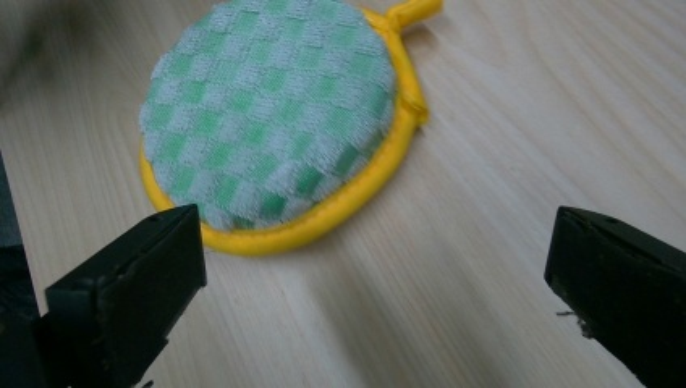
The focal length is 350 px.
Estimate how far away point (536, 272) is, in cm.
13.1
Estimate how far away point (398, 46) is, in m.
0.154
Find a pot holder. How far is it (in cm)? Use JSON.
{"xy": [283, 112], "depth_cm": 14.1}
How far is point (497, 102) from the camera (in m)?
0.153
